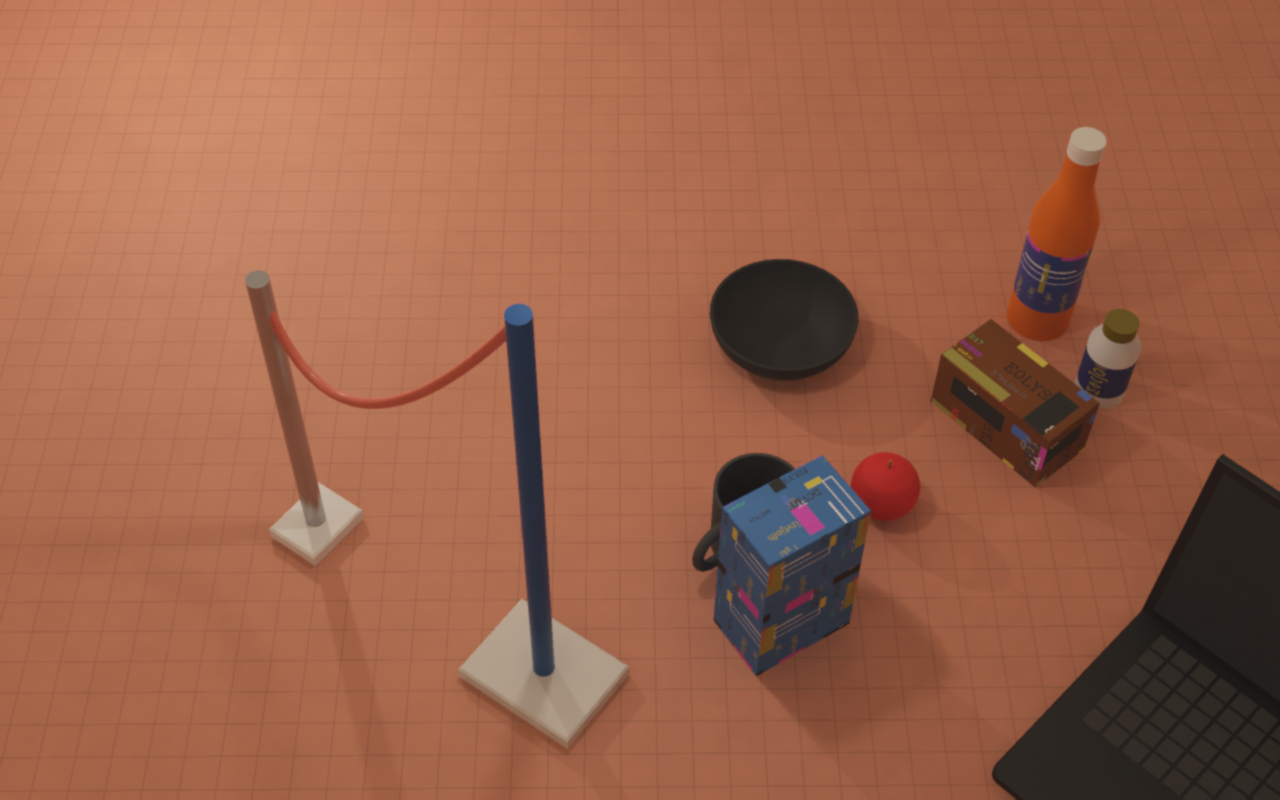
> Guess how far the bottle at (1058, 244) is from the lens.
5.1 feet.
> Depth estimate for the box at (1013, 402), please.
5.0 feet.
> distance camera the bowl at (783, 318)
5.4 feet.
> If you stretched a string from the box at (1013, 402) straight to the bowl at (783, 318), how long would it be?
0.8 feet.
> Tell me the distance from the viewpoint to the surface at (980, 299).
5.5 feet.
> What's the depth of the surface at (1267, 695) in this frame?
4.6 feet.
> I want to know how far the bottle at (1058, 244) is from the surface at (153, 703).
2.8 feet.
